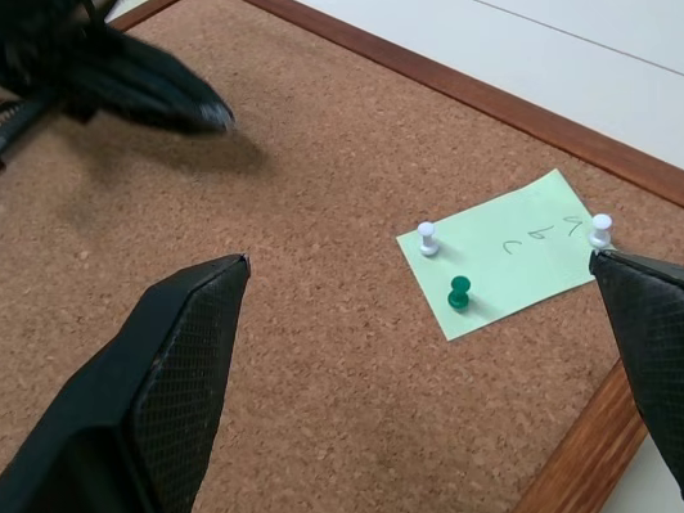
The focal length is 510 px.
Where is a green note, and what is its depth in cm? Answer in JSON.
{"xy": [511, 253], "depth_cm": 20.1}
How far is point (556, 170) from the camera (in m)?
0.223
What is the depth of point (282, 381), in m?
0.178
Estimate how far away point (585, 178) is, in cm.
21.9
